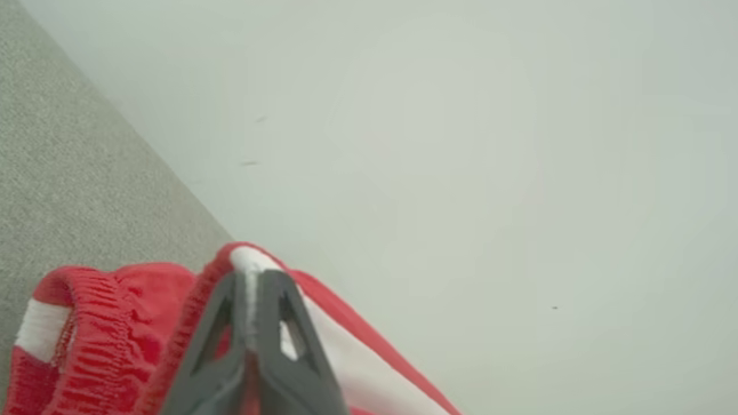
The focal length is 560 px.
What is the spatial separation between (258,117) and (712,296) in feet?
1.941

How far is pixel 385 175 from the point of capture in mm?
587

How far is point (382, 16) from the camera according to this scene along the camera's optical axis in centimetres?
50.8

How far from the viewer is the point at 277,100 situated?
52.6 cm

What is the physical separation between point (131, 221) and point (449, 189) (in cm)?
38.6

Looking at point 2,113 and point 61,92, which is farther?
point 61,92

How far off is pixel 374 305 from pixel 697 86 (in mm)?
379

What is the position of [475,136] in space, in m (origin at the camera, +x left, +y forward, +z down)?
(-0.101, 0.582, -0.067)

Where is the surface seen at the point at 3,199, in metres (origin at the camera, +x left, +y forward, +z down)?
(0.142, 0.195, -0.005)

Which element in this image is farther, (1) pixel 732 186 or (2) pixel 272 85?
(1) pixel 732 186

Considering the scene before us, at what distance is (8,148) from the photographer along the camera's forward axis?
214 mm

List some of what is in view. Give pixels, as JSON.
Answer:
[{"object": "elastic waistband", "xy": [85, 376]}, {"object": "white band", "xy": [250, 279]}]

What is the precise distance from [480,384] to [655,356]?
0.226 m

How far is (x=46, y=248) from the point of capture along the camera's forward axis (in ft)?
0.671

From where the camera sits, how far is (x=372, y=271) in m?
0.647

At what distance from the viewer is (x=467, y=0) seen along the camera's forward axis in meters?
0.514

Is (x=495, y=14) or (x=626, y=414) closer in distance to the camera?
(x=495, y=14)

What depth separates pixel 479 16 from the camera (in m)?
0.523
